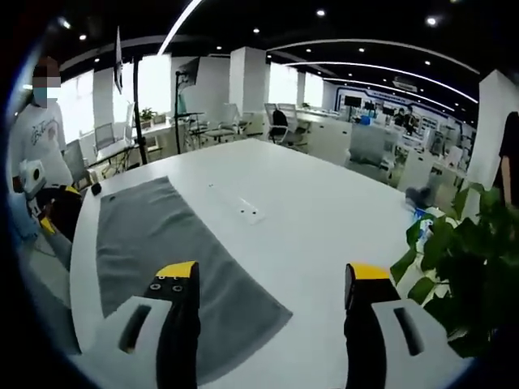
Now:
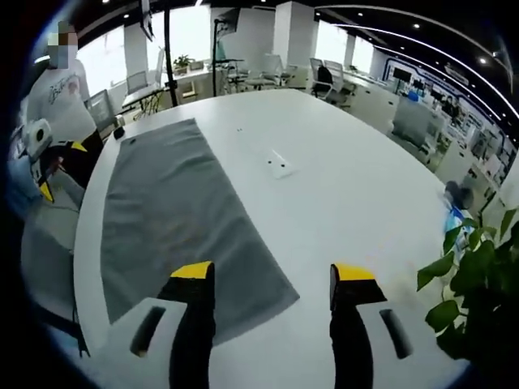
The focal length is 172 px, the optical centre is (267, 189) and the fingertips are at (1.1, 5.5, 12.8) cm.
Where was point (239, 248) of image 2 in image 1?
[231, 287]
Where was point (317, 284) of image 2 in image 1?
[307, 301]
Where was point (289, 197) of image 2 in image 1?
[265, 238]
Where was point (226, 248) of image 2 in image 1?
[220, 289]
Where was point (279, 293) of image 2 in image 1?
[274, 314]
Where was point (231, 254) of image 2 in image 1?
[226, 293]
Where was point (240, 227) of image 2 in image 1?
[229, 269]
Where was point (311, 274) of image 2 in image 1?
[300, 294]
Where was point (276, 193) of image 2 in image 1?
[253, 237]
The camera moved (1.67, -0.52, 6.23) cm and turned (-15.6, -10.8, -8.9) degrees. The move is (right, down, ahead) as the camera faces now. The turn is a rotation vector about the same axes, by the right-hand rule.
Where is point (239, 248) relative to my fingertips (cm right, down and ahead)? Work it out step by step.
In image 1: (231, 287)
Lens distortion: too large to triangulate
Depth by eye: about 26.5 cm
Right of the camera: about -4.5 cm
Down from the camera: about 9.6 cm
From the fingertips = (right, down, depth) - fingertips = (-4.5, 9.6, 26.5) - (1.1, 5.5, 12.8) = (-5.6, 4.1, 13.7) cm
If I closed now, would that point be between the fingertips? no
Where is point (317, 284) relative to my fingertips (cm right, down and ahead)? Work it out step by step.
In image 1: (307, 301)
Lens distortion: too large to triangulate
Depth by eye: about 22.5 cm
Right of the camera: about 7.7 cm
Down from the camera: about 14.7 cm
From the fingertips = (right, down, depth) - fingertips = (7.7, 14.7, 22.5) - (1.1, 5.5, 12.8) = (6.6, 9.2, 9.7) cm
If I closed now, would that point be between the fingertips? no
